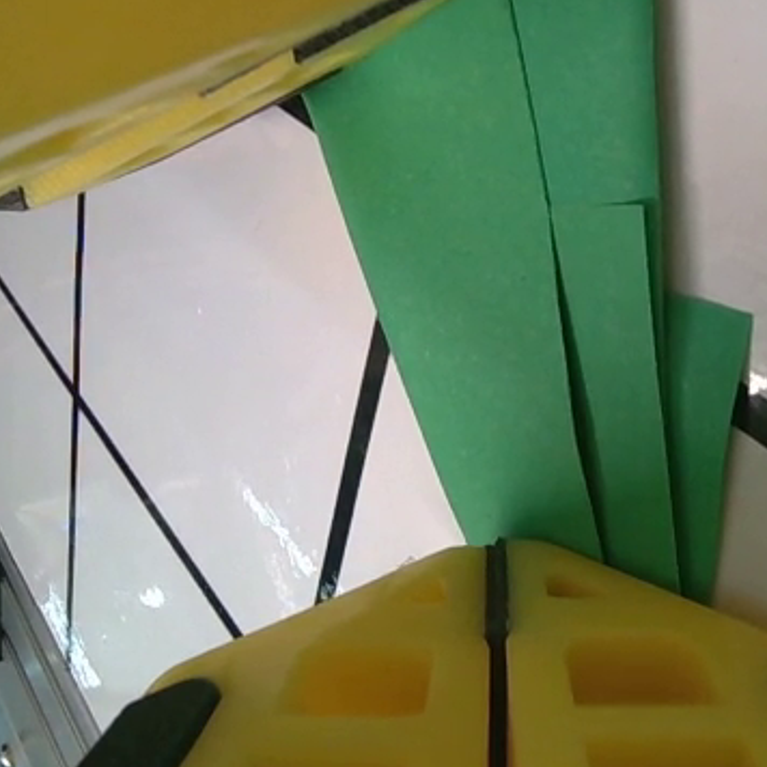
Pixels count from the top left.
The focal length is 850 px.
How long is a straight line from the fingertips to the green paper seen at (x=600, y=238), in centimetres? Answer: 4.2 cm.
